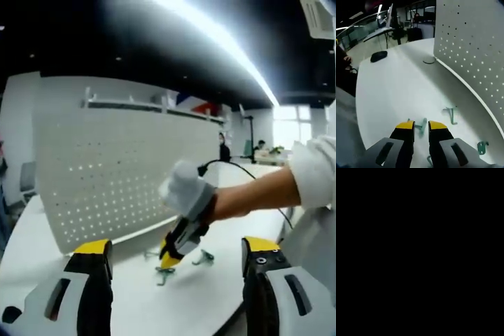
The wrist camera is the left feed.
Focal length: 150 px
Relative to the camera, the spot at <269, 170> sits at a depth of 136 cm.
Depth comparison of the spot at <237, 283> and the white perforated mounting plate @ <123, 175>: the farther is the white perforated mounting plate @ <123, 175>.
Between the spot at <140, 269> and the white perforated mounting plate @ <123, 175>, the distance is 25 cm.
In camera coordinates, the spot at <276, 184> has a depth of 19 cm.
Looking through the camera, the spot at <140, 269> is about 28 cm away.
